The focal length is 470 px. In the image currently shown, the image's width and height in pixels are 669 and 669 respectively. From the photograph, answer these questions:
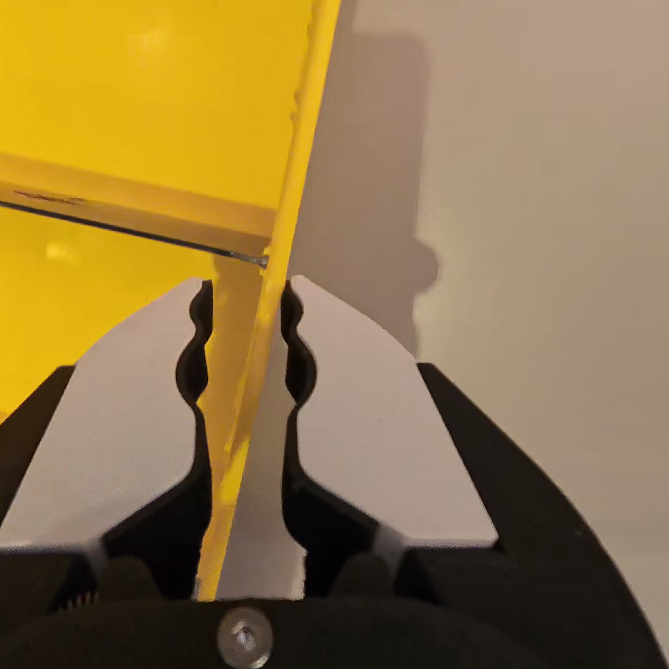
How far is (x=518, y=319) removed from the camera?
0.22 m

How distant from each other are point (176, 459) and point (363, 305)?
0.16m

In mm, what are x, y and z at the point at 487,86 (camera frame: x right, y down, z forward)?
(60, -101, 199)

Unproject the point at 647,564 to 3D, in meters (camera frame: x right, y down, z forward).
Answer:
(0.141, 0.106, 0.254)

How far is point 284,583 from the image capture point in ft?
0.88

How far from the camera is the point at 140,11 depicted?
0.19 m

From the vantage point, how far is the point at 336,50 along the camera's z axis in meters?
0.20

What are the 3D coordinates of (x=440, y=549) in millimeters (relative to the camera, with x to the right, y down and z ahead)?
(13, 28, 68)

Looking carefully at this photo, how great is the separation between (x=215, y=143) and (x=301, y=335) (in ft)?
0.46

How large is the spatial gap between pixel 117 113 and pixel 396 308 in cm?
15.9

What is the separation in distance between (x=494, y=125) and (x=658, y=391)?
135 mm

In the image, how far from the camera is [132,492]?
67mm

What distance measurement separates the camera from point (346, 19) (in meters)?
0.19

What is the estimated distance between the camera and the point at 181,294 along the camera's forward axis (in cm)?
11.3

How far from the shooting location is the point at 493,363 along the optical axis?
23.0 centimetres

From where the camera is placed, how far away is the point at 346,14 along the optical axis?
7.53 inches
